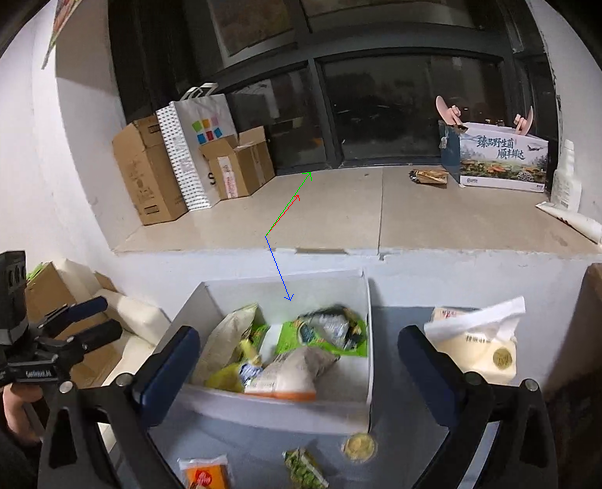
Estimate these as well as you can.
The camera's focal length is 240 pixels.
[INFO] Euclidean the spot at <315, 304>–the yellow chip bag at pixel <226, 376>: 18.1 cm.
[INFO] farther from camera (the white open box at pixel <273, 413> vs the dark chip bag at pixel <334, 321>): The dark chip bag.
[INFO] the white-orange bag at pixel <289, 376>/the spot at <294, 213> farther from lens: The spot at <294, 213>.
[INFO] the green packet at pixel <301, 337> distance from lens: 37.5 cm.
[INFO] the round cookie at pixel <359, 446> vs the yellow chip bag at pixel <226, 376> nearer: The round cookie.
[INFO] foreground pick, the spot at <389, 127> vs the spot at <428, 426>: The spot at <428, 426>.
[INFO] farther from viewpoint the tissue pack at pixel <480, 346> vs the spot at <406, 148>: The spot at <406, 148>.
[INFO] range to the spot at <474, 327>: 19.7 cm.
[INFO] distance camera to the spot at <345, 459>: 20.0 cm.
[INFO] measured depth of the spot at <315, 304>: 38.4 cm.
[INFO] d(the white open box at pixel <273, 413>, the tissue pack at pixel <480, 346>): 25.1 cm.
